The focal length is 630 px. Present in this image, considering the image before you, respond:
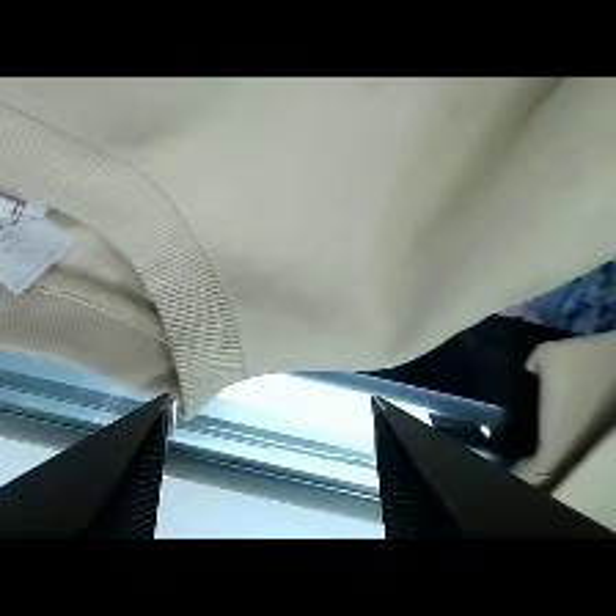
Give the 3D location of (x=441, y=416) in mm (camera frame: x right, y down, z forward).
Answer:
(76, 33, 274)

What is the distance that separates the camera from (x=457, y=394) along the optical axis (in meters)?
0.270

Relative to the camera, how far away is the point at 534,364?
25.9 cm

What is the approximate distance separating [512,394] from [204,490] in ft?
0.490

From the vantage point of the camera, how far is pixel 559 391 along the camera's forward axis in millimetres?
262

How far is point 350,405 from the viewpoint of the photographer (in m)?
0.279

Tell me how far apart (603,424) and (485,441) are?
0.048 metres

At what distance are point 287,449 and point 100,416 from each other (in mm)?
88

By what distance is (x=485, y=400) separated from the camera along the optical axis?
0.269 metres

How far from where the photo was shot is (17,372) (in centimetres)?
29.1

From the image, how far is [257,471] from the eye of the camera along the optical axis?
30.0 cm

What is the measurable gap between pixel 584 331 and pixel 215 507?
0.603 ft

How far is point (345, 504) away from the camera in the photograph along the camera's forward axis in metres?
0.300

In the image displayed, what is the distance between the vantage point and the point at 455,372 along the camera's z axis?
0.266 metres

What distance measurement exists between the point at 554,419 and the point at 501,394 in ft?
0.081

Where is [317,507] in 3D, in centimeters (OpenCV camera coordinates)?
(2.4, 8.0, 30.3)

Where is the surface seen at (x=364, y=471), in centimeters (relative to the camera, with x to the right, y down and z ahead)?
(4.5, 6.0, 29.2)

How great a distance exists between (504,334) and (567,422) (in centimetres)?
5.0
